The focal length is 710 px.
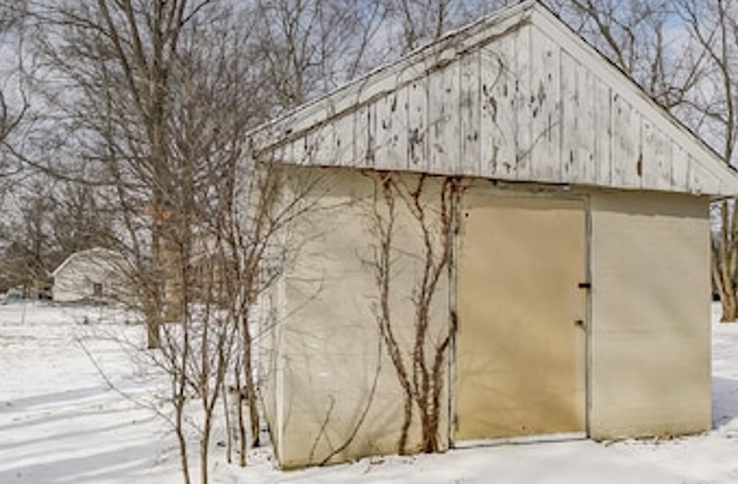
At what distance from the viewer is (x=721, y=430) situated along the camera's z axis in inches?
274

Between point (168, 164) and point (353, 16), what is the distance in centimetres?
2144

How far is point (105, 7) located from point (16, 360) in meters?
8.95

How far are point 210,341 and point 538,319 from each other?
2876 mm

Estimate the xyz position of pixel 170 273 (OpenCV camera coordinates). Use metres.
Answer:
(-1.47, 0.23, 5.73)

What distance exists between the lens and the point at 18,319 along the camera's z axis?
29.9 m

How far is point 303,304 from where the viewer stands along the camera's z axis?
20.0 feet

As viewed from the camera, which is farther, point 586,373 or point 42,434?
point 42,434

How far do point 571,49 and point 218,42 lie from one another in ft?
18.3

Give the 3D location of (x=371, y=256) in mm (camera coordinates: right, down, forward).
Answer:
(36, 120, 6224)

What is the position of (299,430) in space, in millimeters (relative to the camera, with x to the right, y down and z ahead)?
(-543, 1539, 6058)

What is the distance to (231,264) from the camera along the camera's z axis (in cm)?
578

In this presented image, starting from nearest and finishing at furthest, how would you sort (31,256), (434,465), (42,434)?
(434,465) → (42,434) → (31,256)

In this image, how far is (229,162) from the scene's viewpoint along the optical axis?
5.75 metres

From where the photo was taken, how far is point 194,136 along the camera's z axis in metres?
5.84

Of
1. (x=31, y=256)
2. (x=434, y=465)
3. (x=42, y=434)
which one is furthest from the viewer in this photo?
(x=31, y=256)

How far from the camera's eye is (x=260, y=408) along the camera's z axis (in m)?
8.17

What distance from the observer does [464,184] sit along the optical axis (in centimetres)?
646

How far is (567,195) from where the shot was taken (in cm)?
665

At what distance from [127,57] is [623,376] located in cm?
1666

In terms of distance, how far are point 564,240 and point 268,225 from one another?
2.74 metres

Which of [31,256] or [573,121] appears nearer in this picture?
[573,121]

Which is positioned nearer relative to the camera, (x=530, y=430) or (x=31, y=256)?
(x=530, y=430)
